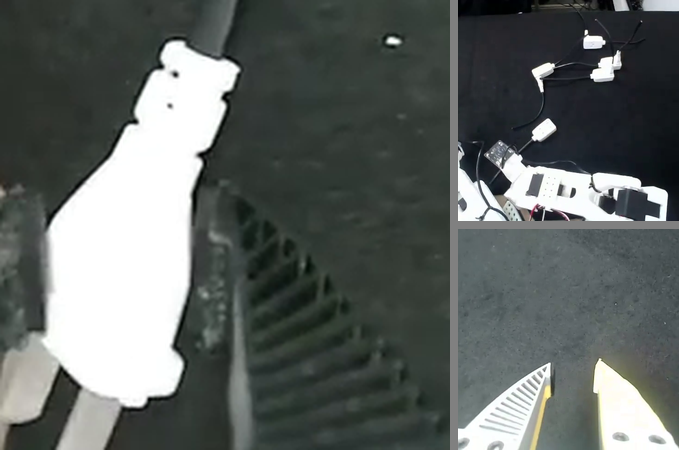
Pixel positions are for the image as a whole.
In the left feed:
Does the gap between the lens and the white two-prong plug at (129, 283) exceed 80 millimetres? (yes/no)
yes
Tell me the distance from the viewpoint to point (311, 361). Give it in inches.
Its depth is about 4.0 inches.
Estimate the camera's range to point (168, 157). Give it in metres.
About 0.125 metres.
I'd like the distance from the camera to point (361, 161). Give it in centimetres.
Close to 12.6 centimetres.
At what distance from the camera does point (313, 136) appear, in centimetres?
Roughly 12.6 centimetres.
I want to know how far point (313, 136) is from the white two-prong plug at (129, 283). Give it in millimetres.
Approximately 30 millimetres.
